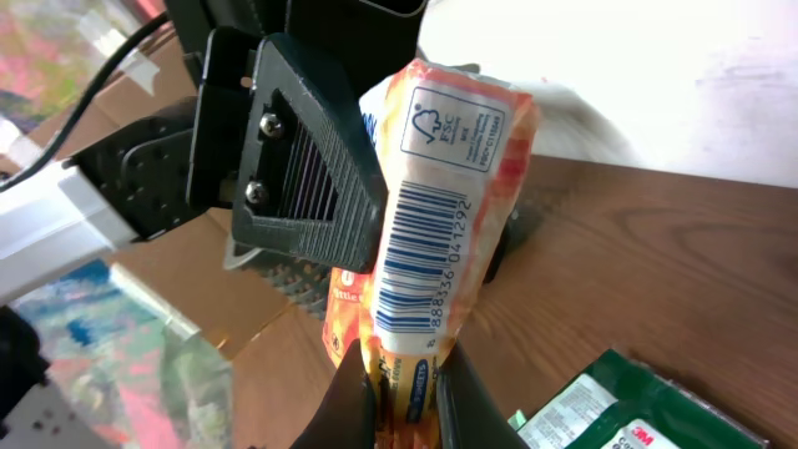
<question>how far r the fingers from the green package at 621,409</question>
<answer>My estimate: 13.5 inches.</answer>
